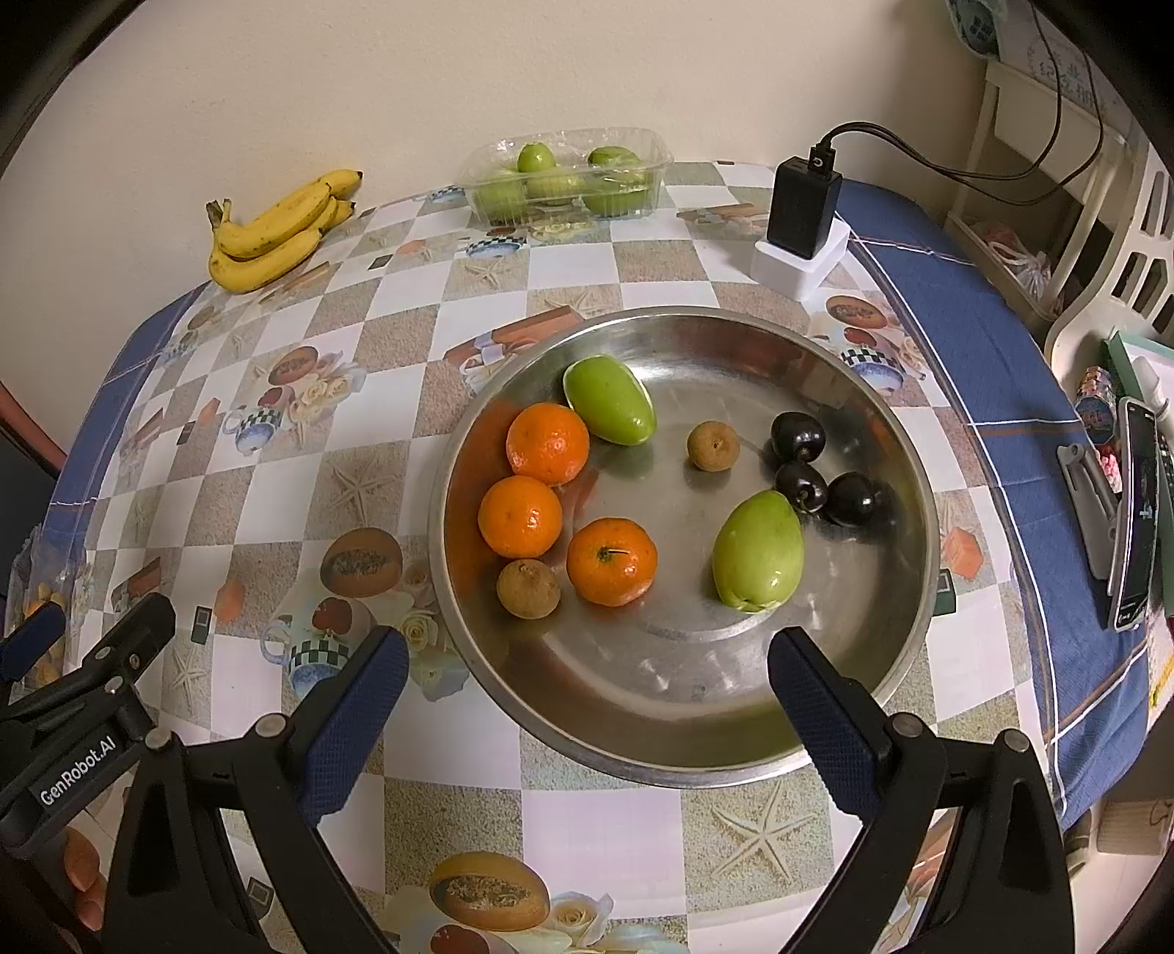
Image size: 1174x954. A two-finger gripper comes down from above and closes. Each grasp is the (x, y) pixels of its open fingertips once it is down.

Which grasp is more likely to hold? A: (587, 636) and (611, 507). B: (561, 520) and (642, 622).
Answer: A

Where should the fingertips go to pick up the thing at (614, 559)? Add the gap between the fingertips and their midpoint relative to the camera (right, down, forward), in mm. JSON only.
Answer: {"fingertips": [[602, 649], [619, 498]], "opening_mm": 71, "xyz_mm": [12, 28, 196]}

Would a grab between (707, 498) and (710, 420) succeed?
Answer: Yes

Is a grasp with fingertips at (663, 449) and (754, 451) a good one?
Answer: Yes

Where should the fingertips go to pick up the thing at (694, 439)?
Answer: [[687, 421], [734, 495]]

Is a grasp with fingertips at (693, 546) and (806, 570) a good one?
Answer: Yes

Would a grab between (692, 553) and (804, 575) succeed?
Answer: Yes

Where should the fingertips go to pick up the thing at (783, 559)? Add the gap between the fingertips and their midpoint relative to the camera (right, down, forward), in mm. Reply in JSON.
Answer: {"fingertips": [[686, 549], [810, 567]], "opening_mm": 59, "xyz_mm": [74, 24, 191]}

